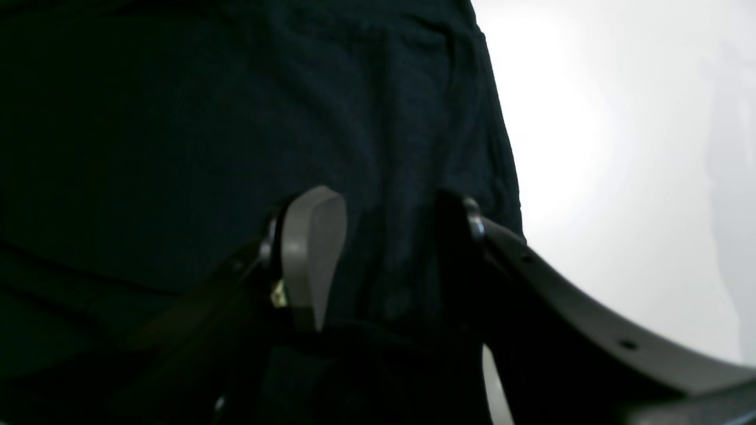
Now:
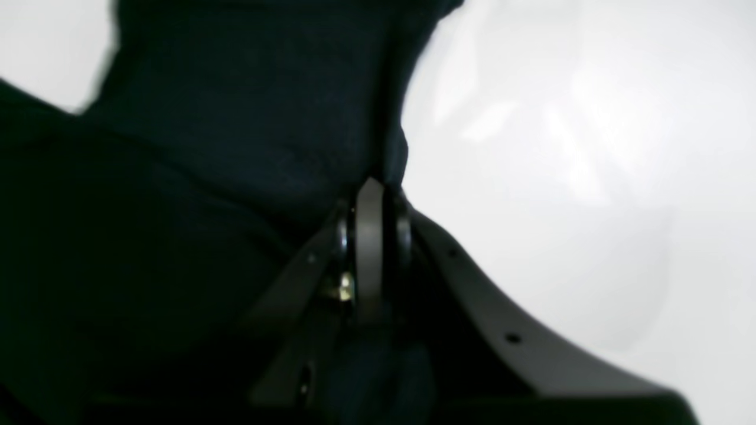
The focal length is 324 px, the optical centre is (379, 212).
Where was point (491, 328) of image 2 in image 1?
on the gripper
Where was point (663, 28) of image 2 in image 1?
out of view
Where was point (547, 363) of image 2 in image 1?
on the gripper
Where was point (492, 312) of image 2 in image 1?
on the gripper
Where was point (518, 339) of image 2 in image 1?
on the gripper
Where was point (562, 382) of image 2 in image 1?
on the gripper
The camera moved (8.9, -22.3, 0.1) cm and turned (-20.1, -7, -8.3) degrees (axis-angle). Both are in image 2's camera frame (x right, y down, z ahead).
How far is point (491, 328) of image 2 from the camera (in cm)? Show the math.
Same point in image 1: it moves with the camera, so can't triangulate
Depth ≈ 5.7 cm
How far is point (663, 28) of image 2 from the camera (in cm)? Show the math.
Same point in image 1: out of view, so can't triangulate
Depth ≈ 17.0 cm
